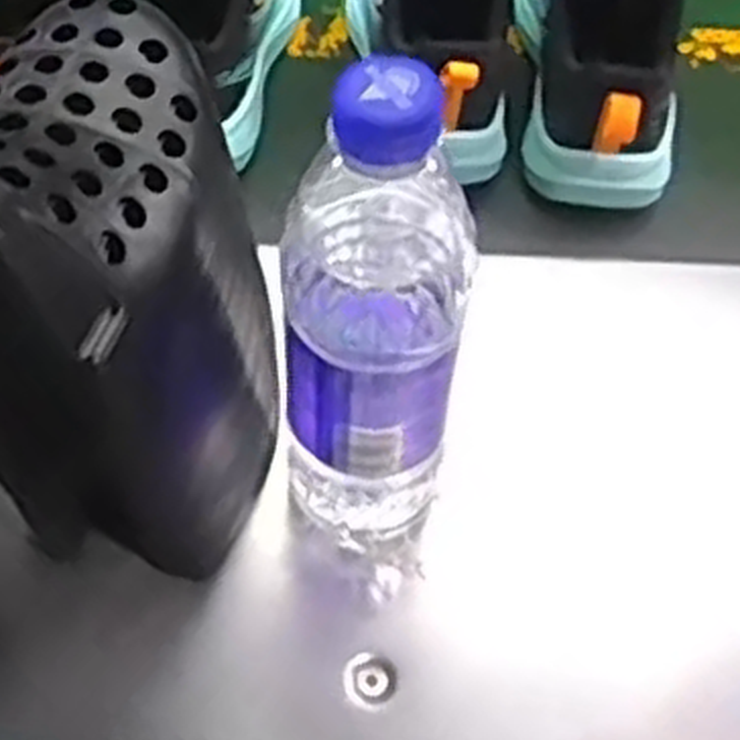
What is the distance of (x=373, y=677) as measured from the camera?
47.4 cm

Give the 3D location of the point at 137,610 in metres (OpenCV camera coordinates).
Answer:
(-0.092, 0.093, 0.483)

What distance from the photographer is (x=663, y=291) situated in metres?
0.572

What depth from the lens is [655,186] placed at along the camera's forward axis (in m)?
0.627

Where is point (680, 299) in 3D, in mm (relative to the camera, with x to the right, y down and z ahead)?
(141, -33, 568)

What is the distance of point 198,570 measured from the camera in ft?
1.585

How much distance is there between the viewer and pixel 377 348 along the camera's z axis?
0.390 metres

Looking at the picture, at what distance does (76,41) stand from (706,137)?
378 millimetres

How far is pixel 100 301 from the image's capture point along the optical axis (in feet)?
1.191

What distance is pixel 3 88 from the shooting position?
0.395 metres

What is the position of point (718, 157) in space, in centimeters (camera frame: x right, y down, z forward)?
(18.5, -11.4, 65.2)

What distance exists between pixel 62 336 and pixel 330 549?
189 mm

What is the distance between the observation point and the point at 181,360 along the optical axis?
0.419 m

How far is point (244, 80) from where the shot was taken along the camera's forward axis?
614 millimetres

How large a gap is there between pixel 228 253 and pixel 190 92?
0.262 feet

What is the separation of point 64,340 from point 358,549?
0.187 metres

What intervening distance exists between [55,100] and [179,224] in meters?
0.059
